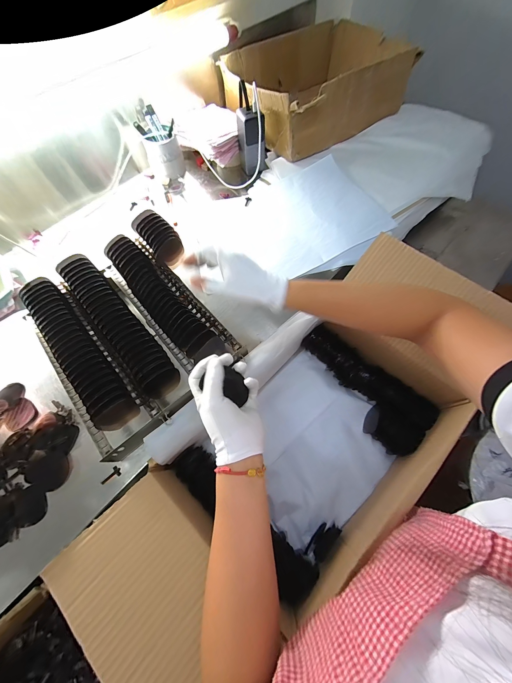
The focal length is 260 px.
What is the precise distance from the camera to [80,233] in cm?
63.7

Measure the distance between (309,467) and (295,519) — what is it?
8.3cm

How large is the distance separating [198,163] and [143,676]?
95.7cm

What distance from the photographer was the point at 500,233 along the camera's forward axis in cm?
76.8

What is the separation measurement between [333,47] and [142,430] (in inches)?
47.89

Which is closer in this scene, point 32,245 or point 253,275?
point 253,275

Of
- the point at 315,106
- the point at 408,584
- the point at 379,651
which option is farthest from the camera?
the point at 315,106

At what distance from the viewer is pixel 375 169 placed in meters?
0.692

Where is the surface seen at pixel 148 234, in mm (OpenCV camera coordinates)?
(-190, -189, 458)

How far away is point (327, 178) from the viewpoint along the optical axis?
2.078 ft

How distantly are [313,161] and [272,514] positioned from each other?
0.803 metres

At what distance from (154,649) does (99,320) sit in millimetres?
406

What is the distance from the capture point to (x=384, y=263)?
451 mm

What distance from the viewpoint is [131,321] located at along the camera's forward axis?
397 millimetres

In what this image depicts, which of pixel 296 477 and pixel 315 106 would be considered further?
pixel 315 106

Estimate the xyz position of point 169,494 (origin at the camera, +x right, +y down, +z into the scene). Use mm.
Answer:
(-121, 215, 363)

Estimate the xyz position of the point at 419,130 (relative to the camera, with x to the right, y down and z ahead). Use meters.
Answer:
(0.475, -0.611, 0.751)

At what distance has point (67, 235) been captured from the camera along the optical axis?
63.1 cm

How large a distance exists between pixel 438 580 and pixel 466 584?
2.0 cm

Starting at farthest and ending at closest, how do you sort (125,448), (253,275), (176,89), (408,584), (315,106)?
(176,89), (315,106), (125,448), (253,275), (408,584)

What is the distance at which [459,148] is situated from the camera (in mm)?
724

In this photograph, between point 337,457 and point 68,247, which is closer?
point 337,457

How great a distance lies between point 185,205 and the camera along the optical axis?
26.14 inches
